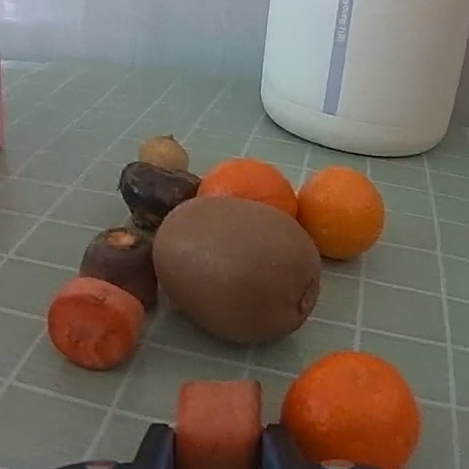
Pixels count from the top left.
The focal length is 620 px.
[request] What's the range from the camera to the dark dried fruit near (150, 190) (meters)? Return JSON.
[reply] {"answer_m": 0.259}
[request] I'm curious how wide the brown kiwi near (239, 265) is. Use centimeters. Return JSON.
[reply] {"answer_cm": 5.8}
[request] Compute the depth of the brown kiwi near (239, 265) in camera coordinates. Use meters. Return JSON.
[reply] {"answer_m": 0.195}
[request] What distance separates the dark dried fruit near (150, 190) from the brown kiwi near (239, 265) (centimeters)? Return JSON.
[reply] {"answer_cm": 8.1}
